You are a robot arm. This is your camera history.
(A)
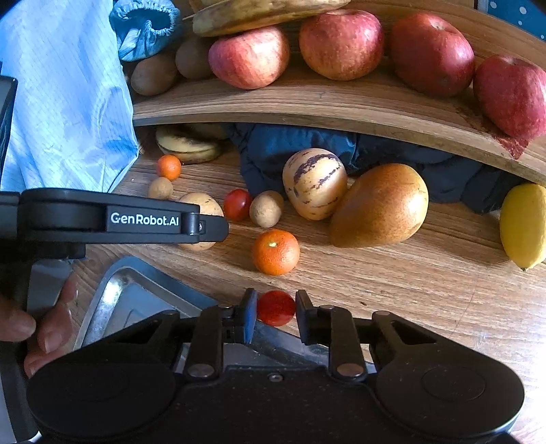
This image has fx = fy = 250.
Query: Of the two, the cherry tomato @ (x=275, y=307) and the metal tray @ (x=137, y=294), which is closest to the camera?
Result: The cherry tomato
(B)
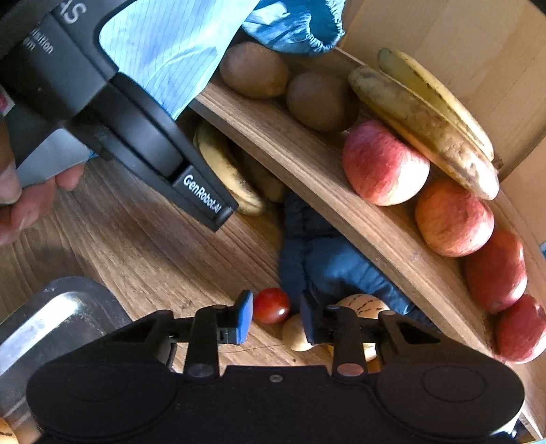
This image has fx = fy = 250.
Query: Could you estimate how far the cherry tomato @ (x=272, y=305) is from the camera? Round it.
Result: 17 cm
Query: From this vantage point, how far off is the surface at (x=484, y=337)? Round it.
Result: 15 cm
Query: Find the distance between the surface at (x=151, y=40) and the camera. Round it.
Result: 13 cm
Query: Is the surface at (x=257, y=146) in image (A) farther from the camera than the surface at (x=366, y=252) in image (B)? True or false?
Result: True
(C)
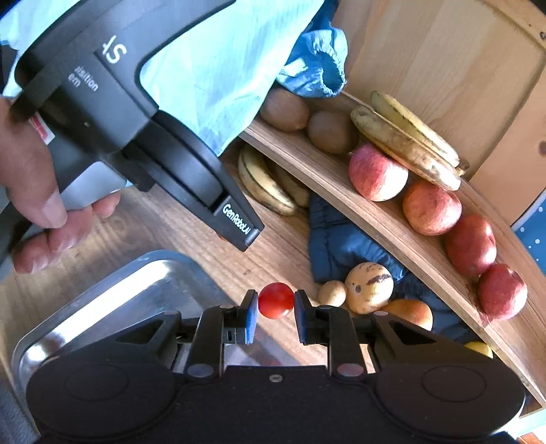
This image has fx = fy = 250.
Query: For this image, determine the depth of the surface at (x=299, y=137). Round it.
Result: 30 cm
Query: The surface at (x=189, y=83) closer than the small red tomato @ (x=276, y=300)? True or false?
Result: False
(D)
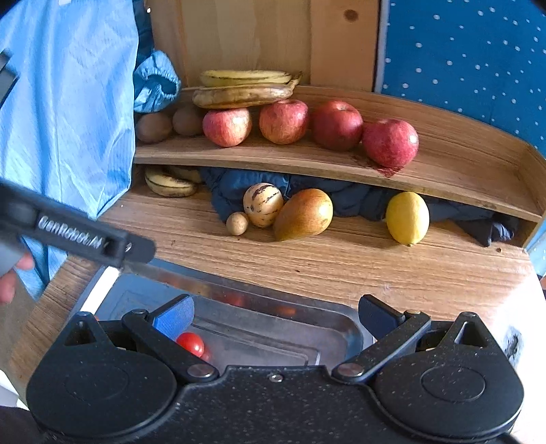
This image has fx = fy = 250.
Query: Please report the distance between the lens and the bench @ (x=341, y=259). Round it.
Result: 28 cm
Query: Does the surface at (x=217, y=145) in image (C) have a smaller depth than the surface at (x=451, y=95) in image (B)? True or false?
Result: False
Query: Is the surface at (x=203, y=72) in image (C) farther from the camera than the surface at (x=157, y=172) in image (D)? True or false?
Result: False
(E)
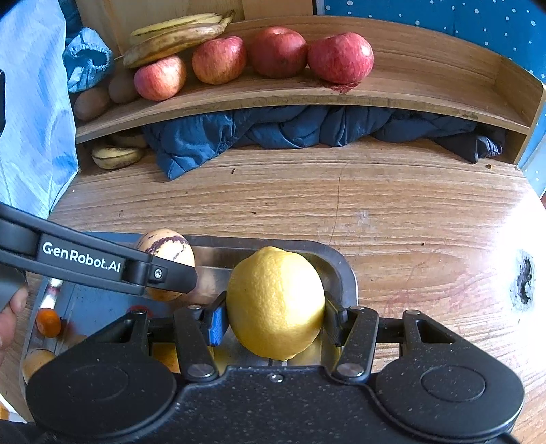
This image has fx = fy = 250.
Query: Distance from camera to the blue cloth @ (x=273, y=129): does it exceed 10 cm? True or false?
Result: True
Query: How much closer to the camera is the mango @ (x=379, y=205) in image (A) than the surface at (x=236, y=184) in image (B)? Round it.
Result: 6 cm
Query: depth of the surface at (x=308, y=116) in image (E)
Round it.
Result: 26 cm
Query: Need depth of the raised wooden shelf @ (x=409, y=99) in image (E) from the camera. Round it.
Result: 21 cm
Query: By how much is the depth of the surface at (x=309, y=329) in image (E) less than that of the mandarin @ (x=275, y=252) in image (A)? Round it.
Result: 6 cm
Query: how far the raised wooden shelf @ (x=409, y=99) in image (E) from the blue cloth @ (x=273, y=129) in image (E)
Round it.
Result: 16 cm
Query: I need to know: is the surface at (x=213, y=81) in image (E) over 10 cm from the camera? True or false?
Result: True
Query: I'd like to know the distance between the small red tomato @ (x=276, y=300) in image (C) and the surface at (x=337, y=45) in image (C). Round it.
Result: 27 cm
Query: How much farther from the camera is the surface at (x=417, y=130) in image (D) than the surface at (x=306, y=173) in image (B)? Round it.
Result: 13 cm
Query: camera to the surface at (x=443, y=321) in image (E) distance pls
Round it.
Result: 15 cm
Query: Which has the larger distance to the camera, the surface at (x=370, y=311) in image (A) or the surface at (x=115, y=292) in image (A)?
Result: The surface at (x=115, y=292) in image (A)
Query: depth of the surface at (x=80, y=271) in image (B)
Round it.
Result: 14 cm
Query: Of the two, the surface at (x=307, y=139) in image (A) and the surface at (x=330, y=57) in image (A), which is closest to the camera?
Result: The surface at (x=330, y=57) in image (A)
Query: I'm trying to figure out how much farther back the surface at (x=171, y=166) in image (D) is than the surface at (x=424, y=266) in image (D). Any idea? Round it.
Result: 11 cm
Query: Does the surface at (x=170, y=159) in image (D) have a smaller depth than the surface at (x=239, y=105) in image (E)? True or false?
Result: False
